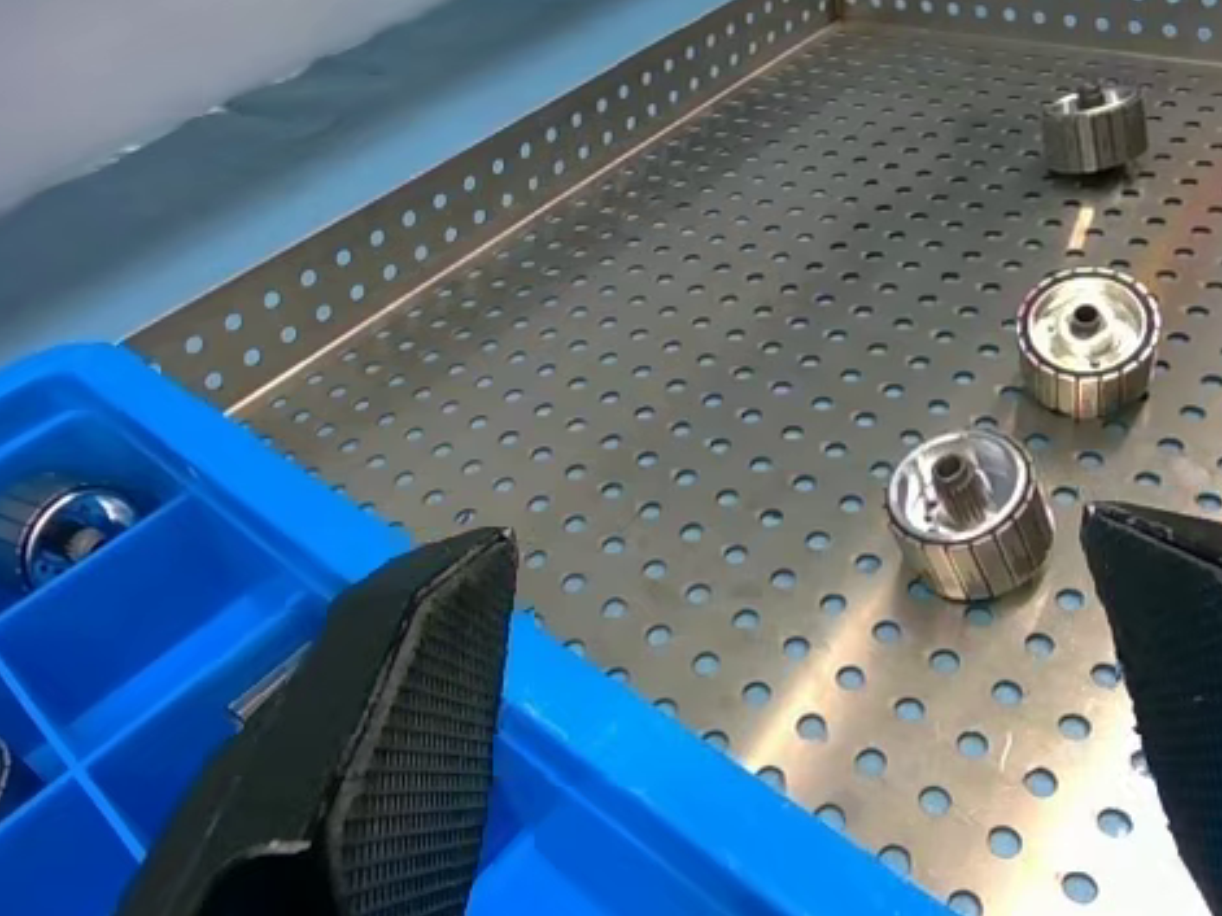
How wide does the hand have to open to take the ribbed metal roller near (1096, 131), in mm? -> About 37 millimetres
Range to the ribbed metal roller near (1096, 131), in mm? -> About 386 millimetres
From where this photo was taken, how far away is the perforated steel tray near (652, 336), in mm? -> About 365 millimetres
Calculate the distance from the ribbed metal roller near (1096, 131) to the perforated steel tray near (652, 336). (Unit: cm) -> About 18.7 centimetres
